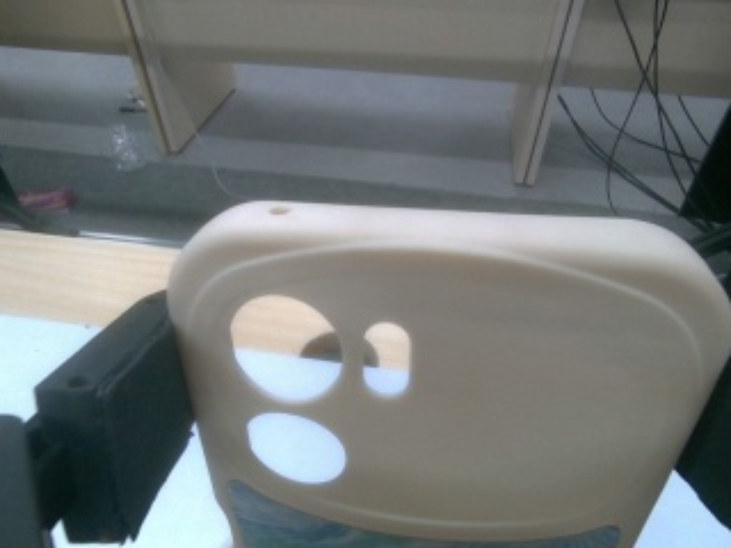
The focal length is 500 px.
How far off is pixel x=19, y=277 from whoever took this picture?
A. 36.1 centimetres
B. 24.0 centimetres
A
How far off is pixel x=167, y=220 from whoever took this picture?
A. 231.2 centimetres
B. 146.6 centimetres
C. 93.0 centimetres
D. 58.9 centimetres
B
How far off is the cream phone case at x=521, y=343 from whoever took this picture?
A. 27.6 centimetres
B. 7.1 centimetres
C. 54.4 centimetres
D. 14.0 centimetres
B
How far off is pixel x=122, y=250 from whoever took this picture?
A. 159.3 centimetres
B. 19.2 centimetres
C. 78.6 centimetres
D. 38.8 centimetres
D
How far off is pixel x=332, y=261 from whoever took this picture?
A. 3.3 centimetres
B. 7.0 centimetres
B
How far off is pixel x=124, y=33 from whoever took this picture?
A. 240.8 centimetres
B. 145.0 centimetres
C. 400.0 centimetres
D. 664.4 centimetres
B
